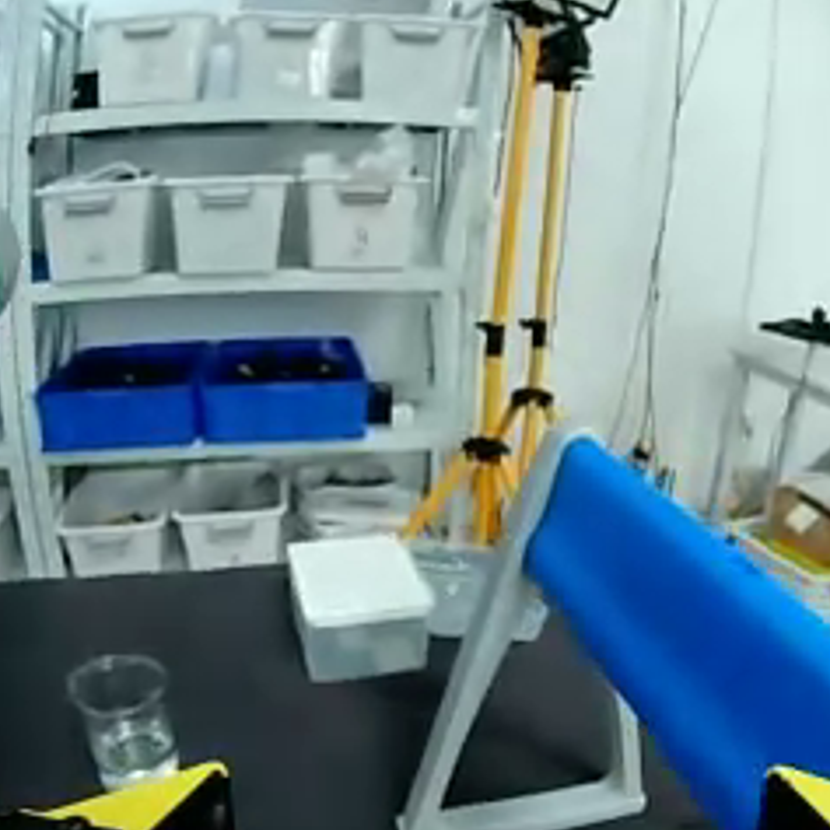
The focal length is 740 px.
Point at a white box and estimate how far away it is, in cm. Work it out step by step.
Location: (355, 604)
Edge pixels: (297, 615), (432, 596)
Size in the image = √((432 − 297)² + (615 − 596)²) = 136 px
Physical size ≈ 11.1 cm
Depth = focal length × physical size / size in the image = 740 × 11.1 / 136 = 60.4 cm
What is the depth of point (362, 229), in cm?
162.5
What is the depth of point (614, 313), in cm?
254.2
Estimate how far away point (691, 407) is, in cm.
281.7
